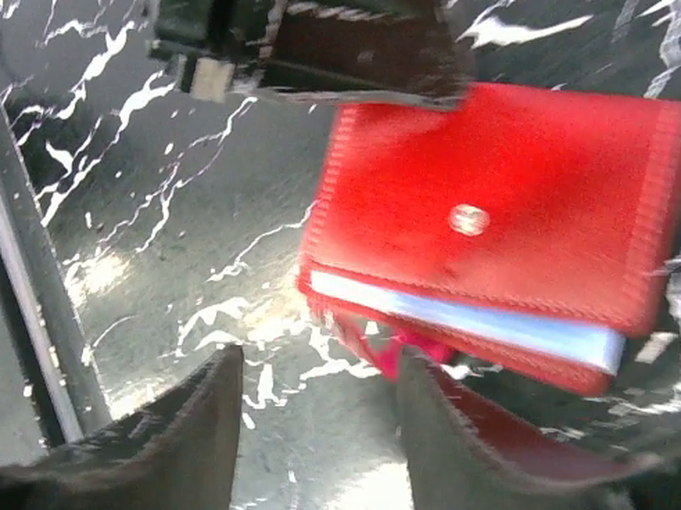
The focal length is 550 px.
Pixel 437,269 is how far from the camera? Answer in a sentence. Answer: Looking through the camera, pixel 437,269 is about 16.9cm away.
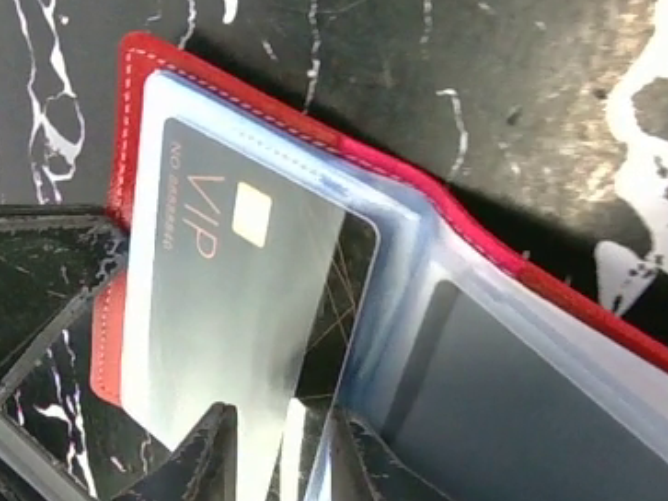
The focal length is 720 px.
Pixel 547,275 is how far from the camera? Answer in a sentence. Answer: Looking through the camera, pixel 547,275 is about 11.4cm away.
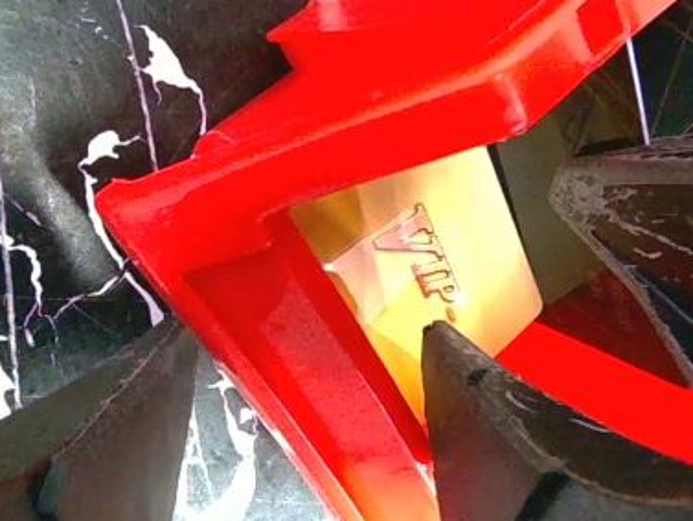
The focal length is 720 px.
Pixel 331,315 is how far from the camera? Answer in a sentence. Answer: Looking through the camera, pixel 331,315 is about 11.9cm away.
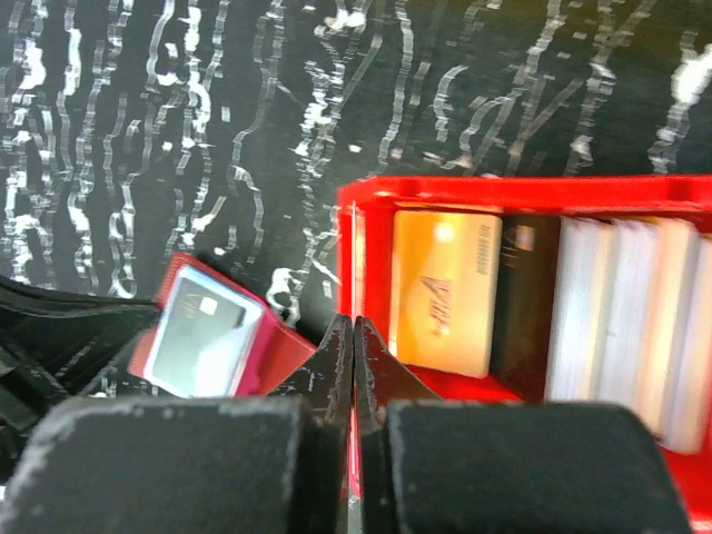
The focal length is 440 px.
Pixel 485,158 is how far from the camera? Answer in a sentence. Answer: Looking through the camera, pixel 485,158 is about 23.3cm away.
